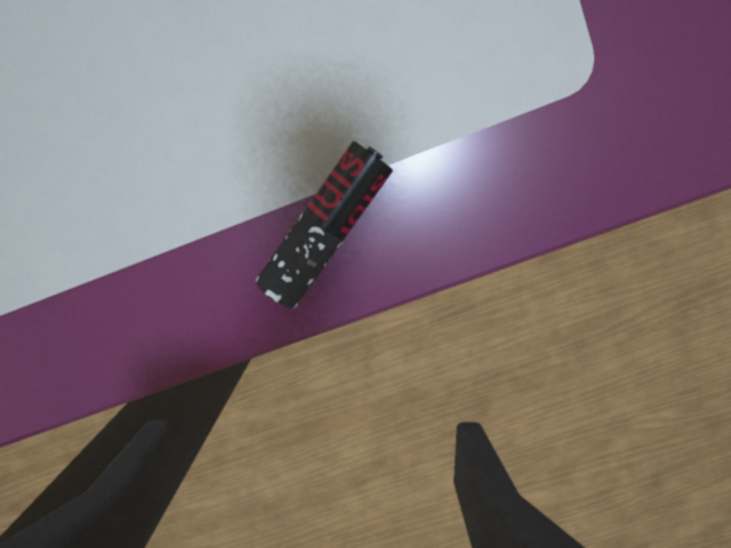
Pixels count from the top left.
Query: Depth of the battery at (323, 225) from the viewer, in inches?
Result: 6.3 in
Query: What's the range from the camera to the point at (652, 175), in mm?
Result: 171 mm
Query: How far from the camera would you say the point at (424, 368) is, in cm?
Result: 110.4 cm
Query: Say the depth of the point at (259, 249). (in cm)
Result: 17.7 cm
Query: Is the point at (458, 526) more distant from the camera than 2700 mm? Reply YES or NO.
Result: NO
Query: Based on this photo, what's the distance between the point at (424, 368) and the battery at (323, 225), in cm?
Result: 97.1 cm
